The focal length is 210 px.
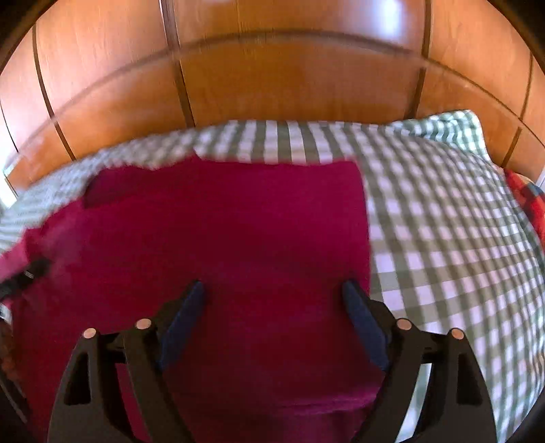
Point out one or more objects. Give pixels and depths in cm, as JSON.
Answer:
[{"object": "checked bedcover", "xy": [443, 221], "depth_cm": 15.2}]

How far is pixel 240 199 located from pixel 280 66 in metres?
0.243

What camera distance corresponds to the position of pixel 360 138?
0.236 meters

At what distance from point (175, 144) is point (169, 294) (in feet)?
0.723

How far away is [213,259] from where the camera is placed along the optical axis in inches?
5.22

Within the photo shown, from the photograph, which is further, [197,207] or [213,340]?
[197,207]

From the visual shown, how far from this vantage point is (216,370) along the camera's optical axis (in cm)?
9.2

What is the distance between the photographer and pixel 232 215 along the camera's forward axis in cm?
15.2

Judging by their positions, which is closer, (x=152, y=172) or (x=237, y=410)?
(x=237, y=410)

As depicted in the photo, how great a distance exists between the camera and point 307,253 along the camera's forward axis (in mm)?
134

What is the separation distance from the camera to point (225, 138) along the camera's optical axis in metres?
0.247

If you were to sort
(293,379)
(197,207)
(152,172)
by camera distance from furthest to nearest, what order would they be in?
1. (152,172)
2. (197,207)
3. (293,379)

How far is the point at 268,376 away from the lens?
9.0 cm

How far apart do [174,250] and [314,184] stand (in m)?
0.121

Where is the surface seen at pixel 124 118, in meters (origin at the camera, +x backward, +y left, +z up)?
(-0.302, 0.292, 0.227)

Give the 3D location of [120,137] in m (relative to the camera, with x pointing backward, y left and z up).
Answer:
(-0.335, 0.321, 0.201)

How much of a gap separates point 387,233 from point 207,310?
14.4cm

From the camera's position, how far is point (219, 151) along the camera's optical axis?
230 mm
